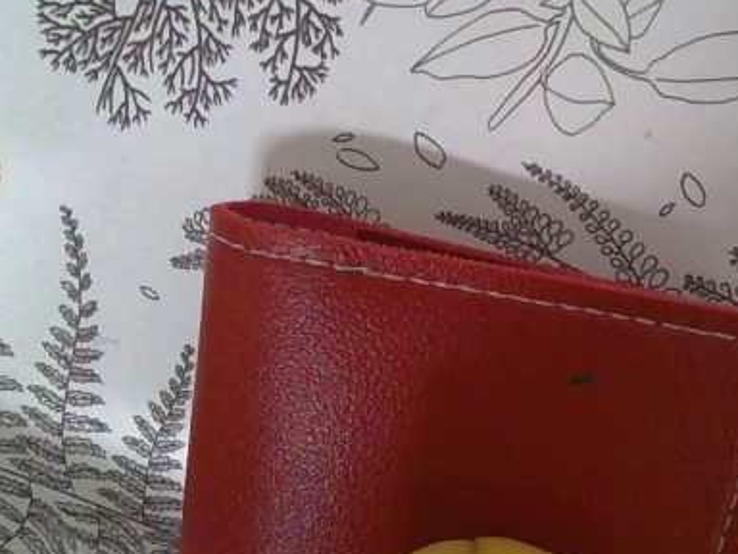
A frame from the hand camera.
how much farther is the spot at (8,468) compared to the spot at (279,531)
About 38 mm further away.

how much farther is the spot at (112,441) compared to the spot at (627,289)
About 43 mm further away.

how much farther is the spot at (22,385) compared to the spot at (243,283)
About 38 mm further away.

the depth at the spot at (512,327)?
Its depth is about 85 mm.

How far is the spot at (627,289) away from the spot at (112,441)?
Somewhere around 87 mm.

